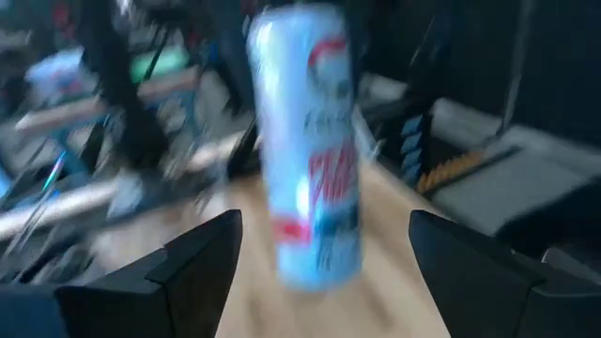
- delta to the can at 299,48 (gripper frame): left 0.012 m, up 0.062 m and forward 0.072 m
